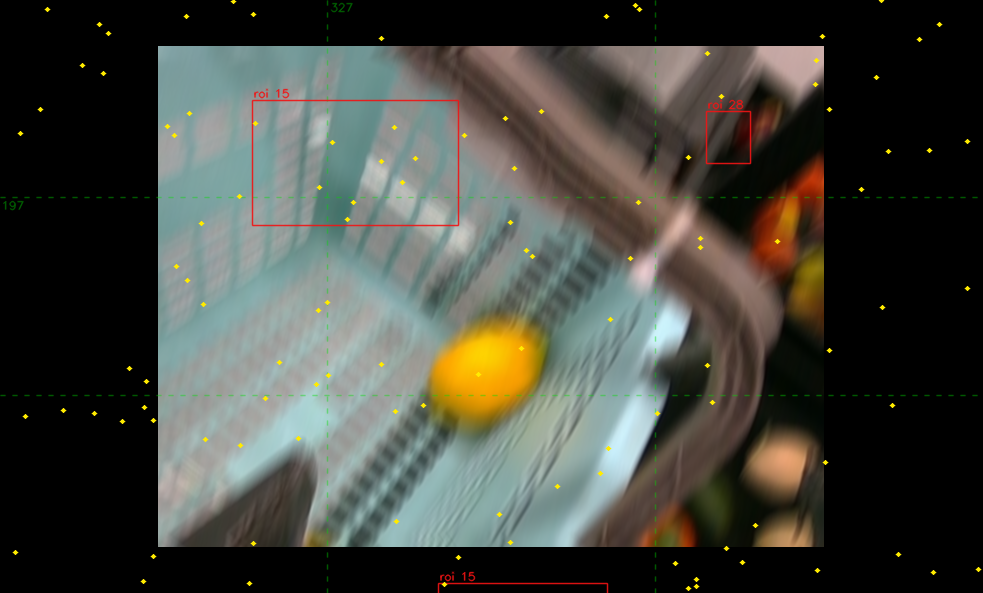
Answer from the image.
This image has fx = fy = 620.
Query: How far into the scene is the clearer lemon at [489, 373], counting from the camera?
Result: 42.9 cm
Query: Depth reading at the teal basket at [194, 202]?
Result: 34.8 cm
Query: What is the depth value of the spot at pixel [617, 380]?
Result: 30.8 cm
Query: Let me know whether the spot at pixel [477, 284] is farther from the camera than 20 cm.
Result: yes
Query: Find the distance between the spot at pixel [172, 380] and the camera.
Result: 39.0 cm
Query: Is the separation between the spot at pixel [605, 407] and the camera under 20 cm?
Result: no
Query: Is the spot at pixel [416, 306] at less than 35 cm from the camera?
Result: no
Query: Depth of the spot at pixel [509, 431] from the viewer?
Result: 40.5 cm
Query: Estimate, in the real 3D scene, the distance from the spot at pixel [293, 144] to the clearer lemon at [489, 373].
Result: 19.5 cm
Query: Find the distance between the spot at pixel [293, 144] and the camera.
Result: 39.5 cm
